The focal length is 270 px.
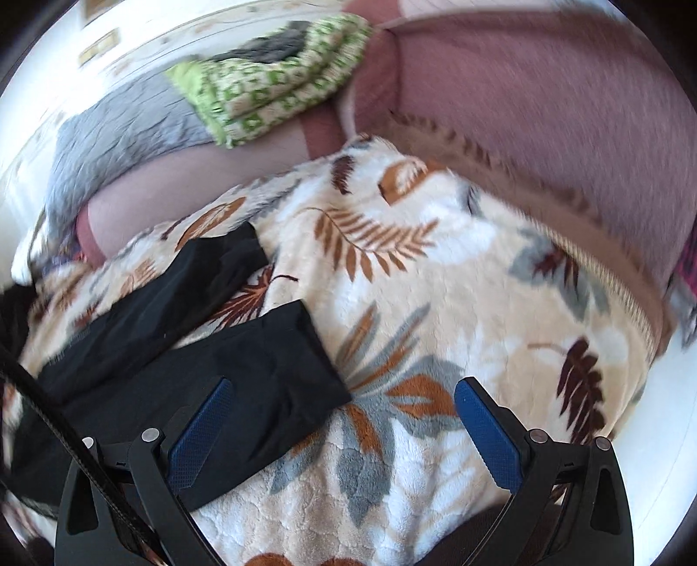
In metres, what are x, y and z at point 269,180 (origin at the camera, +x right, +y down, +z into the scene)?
(-0.168, -0.267, 0.543)

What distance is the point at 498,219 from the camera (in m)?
0.284

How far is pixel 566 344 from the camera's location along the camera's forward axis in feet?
0.534

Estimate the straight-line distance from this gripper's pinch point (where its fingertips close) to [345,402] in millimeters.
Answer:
59

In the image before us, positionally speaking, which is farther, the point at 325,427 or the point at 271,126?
the point at 271,126

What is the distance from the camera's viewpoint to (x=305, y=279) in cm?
26.0

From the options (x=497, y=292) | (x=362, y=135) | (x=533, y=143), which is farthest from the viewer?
(x=362, y=135)

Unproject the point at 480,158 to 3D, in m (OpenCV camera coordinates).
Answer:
(0.256, -0.266, 0.406)

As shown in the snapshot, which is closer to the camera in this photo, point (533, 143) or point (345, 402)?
point (345, 402)

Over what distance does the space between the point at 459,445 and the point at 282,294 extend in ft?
0.665

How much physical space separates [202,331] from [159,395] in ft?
0.284

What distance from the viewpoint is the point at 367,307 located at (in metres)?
0.239

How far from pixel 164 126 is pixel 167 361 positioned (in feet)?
1.799

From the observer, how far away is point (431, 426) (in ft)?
0.506

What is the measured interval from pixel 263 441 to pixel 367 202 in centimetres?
33.7

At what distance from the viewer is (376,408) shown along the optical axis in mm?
172

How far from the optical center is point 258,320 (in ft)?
0.740

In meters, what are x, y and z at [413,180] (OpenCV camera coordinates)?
(0.110, -0.191, 0.388)

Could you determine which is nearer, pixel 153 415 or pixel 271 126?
pixel 153 415

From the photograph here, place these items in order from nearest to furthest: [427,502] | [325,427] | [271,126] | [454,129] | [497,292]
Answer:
[427,502], [325,427], [497,292], [454,129], [271,126]

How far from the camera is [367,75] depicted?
1.636 feet

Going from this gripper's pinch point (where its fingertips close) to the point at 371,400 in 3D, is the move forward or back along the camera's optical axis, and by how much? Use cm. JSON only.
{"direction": "forward", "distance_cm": 4.7}

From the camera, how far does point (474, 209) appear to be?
311 mm

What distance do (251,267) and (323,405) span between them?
7.77 inches

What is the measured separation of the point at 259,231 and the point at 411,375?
0.987ft

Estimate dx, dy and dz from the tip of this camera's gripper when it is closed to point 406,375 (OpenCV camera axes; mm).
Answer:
(43, 18, 54)

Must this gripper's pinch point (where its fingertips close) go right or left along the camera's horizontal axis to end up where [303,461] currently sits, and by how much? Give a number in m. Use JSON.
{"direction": "left", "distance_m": 0.028}
